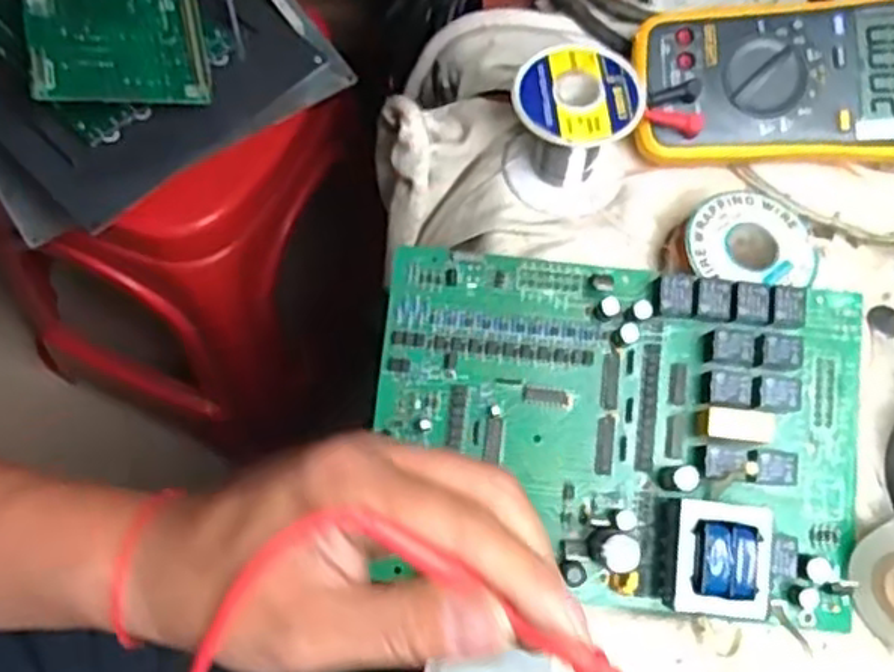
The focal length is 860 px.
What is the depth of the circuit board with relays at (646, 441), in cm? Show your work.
Edges: (374, 426), (858, 426)
True size ≈ 22.8 cm
Size in the image = 858 − 374 = 484 px
Distance from the camera = focal length × true size ÷ size in the image = 860 × 22.8 ÷ 484 = 40.5 cm
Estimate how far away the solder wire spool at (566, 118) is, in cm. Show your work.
Edges: (574, 43), (574, 215)
True size ≈ 9.1 cm
Size in the image = 215 − 43 = 172 px
Distance from the camera = focal length × true size ÷ size in the image = 860 × 9.1 ÷ 172 = 45.5 cm
